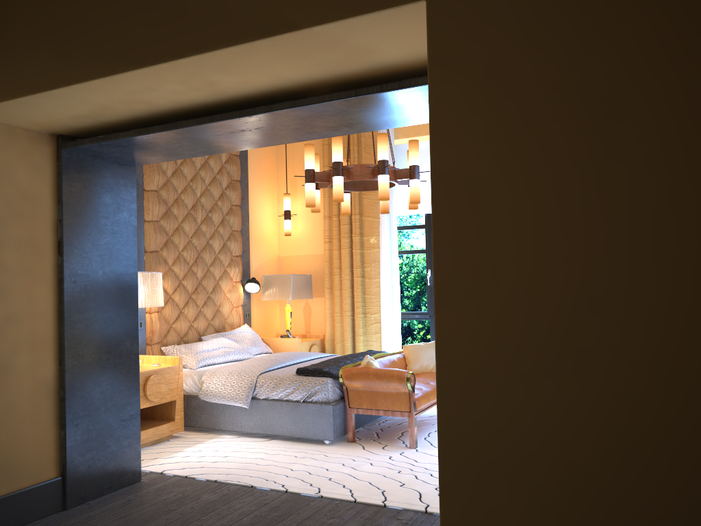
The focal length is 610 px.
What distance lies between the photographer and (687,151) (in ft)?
5.48

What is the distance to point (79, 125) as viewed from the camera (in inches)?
134

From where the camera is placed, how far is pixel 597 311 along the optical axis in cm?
177

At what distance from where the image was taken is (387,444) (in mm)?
4789

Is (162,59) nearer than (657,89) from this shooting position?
No

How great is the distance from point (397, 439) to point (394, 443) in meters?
0.13

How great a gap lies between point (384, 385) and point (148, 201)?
9.46ft

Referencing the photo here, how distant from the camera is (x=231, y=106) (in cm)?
311

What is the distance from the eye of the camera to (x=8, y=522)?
3231 mm

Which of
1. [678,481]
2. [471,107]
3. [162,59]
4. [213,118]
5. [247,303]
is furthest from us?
[247,303]

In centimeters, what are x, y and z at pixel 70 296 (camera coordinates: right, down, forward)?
(-166, 12, 360)

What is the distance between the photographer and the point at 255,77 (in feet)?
8.87

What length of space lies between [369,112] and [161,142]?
1.28m

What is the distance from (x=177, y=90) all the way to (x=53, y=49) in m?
0.59

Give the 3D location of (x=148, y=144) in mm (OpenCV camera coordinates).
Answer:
(-1166, -757, 3510)

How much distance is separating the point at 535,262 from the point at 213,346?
472 centimetres

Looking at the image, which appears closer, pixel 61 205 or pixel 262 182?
pixel 61 205

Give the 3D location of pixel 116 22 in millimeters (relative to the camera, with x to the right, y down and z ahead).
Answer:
(-1015, -1094, 2627)

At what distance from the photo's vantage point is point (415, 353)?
5.93 meters

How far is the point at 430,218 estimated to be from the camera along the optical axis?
23.8 feet

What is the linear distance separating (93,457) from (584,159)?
10.8ft

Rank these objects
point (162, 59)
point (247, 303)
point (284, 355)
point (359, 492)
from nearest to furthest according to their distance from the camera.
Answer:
point (162, 59)
point (359, 492)
point (284, 355)
point (247, 303)

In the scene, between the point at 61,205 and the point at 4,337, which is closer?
the point at 4,337
